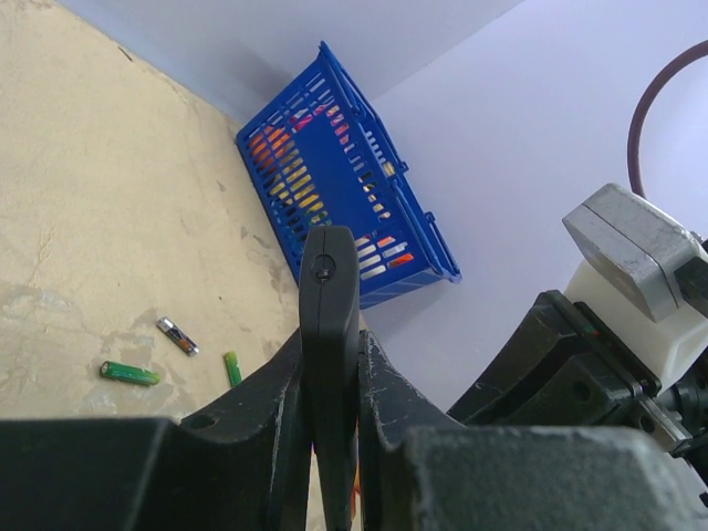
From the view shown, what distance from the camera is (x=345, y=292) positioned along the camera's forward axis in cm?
9.6

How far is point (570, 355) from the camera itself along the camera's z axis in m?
0.185

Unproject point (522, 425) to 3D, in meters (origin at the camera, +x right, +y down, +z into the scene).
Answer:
(0.070, 0.067, 0.185)

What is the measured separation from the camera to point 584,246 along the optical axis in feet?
0.554

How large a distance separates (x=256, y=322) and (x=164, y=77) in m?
0.370

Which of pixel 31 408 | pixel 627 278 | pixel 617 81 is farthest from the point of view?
pixel 617 81

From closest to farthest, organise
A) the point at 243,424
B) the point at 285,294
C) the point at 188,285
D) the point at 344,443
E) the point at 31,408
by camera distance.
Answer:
the point at 243,424 < the point at 344,443 < the point at 31,408 < the point at 188,285 < the point at 285,294

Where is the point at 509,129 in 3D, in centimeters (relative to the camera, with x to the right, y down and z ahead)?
(28.9, -27.1, 83.5)

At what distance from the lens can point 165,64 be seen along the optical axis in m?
0.614

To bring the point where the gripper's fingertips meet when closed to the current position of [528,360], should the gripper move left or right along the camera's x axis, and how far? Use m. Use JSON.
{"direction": "right", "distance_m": 0.082}

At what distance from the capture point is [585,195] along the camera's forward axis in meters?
0.771

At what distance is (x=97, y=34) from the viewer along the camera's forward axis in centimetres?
49.6

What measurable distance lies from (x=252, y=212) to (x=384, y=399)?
58.6 cm

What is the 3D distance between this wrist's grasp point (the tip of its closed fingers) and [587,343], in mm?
107

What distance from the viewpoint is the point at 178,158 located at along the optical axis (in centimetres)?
52.7

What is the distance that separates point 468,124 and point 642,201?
2.537ft

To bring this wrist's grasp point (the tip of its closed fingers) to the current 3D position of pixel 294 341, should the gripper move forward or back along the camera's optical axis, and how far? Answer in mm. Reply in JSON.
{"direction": "back", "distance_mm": 20}

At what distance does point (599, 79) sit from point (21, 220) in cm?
89.2

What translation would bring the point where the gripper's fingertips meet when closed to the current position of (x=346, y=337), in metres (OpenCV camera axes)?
(0.005, -0.010, -0.055)

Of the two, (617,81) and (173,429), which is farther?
(617,81)

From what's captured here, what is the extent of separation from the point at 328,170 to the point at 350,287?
0.557m

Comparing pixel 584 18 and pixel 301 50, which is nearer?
pixel 301 50

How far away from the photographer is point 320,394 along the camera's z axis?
4.01 inches

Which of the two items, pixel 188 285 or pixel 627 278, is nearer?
pixel 627 278

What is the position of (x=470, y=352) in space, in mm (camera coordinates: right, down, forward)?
(207, 157, 814)

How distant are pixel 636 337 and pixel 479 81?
32.15 inches

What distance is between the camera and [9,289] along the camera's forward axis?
0.269m
